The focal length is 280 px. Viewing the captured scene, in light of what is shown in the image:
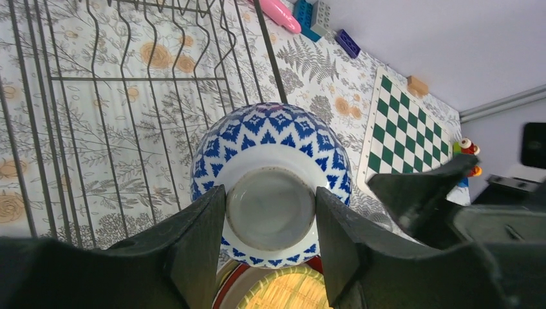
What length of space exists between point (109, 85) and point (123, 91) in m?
0.017

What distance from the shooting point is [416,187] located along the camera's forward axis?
0.252 meters

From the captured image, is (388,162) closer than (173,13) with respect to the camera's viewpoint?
No

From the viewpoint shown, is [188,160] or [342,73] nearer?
[188,160]

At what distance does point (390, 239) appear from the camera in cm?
7.7

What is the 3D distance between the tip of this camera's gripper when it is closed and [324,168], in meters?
0.034

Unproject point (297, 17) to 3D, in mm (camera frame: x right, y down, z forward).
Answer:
(45, -271, 535)

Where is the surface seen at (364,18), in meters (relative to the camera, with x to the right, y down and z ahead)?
(0.190, -0.292, 0.581)

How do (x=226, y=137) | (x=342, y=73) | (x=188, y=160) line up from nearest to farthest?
1. (x=226, y=137)
2. (x=188, y=160)
3. (x=342, y=73)

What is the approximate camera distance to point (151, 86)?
36.1 cm

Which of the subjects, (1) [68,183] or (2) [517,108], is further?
(2) [517,108]

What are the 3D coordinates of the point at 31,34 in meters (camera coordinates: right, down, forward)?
(-0.273, -0.138, 0.309)

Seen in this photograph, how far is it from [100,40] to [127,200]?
20.5cm

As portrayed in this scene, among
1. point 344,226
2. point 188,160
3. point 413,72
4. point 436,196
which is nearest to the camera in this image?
point 344,226

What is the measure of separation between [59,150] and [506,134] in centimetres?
100.3

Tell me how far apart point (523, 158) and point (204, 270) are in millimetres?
297

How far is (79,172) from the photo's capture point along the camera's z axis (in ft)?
0.992

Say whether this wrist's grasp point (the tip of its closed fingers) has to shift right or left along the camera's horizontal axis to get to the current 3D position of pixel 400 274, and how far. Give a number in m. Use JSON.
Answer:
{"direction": "right", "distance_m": 0.025}

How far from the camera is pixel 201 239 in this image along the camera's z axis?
0.091 m

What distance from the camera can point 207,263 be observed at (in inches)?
3.81

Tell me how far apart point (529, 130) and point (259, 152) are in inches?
10.05

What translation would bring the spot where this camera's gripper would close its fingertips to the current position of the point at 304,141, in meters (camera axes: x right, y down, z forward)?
(0.020, -0.028, 0.009)

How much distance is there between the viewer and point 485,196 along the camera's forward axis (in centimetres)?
25.1

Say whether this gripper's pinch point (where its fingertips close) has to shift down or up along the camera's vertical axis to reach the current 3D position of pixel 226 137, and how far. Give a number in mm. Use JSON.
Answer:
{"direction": "up", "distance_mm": 30}

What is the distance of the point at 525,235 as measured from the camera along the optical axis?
161 mm

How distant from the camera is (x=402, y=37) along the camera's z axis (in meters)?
0.614

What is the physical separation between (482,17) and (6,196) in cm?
79.3
